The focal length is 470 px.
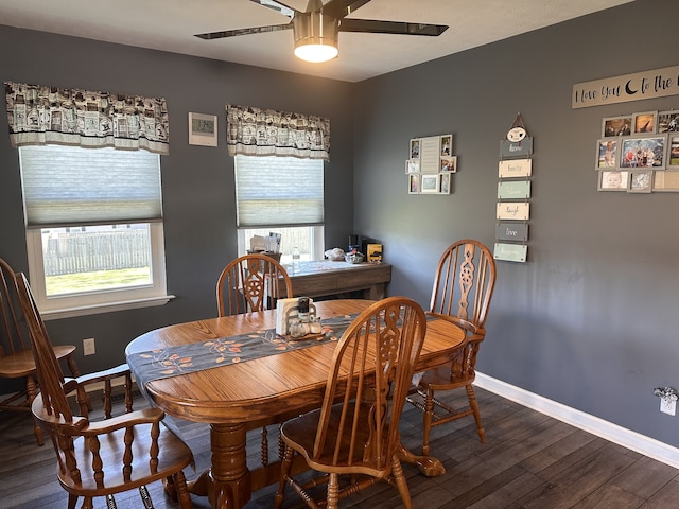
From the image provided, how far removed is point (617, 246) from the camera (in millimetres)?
2625

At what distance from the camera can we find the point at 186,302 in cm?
363

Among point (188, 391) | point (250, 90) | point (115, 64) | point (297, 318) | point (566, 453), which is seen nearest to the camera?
point (188, 391)

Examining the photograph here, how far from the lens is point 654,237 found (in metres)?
2.47

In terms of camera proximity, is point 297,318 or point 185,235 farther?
point 185,235

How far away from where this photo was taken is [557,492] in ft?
7.29

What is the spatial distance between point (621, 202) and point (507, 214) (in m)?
0.71

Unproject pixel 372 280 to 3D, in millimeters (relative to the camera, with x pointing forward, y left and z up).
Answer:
(4090, -291, -226)

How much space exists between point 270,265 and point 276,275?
101mm

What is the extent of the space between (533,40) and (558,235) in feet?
4.05

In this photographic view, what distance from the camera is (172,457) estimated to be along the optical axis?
1673 mm

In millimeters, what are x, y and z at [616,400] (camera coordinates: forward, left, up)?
(2684, -1585, -833)

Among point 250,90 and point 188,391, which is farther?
point 250,90

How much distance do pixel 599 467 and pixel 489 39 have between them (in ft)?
8.68

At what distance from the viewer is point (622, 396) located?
8.72 ft

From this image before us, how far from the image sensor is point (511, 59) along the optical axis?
308cm

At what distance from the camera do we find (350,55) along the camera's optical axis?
347cm

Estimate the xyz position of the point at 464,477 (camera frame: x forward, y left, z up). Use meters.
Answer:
(2.32, -0.62, -1.10)

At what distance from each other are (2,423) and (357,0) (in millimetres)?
3067

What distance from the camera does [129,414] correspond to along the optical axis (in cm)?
160

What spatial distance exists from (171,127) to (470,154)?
7.16ft

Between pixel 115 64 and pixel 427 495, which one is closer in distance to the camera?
pixel 427 495

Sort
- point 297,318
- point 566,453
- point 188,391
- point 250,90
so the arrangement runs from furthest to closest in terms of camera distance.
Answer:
point 250,90, point 566,453, point 297,318, point 188,391
